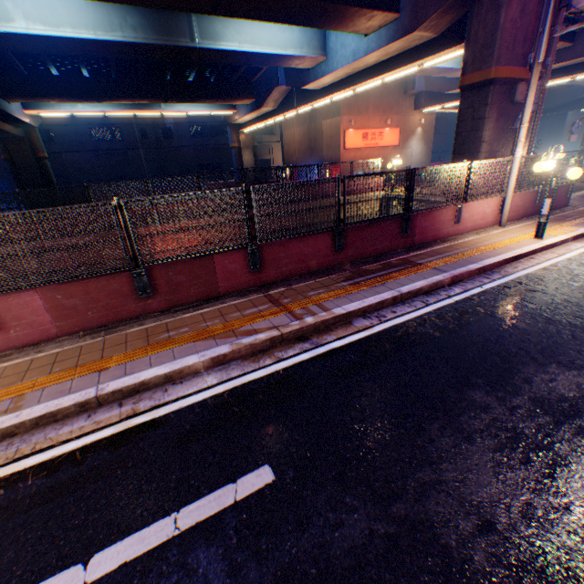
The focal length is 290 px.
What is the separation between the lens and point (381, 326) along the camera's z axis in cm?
537

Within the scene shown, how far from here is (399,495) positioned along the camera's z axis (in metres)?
2.69

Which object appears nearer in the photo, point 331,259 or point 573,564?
point 573,564

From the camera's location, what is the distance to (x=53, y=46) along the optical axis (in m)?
12.3

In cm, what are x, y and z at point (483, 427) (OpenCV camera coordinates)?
(215, 152, 328)

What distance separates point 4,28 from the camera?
10.9 metres

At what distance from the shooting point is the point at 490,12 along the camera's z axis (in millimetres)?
9758

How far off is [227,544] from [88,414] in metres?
2.62

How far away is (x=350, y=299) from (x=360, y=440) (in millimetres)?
3141

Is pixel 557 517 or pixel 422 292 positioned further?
pixel 422 292

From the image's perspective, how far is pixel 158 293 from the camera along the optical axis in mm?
5883

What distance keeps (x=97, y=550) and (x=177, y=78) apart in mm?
28573

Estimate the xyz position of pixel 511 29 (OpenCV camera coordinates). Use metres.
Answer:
(7.28, -8.70, 9.69)

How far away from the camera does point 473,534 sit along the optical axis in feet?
7.82

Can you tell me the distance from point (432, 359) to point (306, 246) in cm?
388

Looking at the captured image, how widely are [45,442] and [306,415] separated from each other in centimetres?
317

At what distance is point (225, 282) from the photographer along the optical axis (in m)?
6.47

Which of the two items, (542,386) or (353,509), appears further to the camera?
(542,386)

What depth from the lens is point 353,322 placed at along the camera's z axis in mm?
5523

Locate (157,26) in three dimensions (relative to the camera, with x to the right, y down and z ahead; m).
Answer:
(-5.91, -11.68, 12.82)

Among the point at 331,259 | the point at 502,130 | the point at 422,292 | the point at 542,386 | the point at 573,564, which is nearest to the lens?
the point at 573,564

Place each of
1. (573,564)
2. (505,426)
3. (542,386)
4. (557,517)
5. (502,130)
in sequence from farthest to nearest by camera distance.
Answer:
1. (502,130)
2. (542,386)
3. (505,426)
4. (557,517)
5. (573,564)

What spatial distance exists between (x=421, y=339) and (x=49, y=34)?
17.3 meters
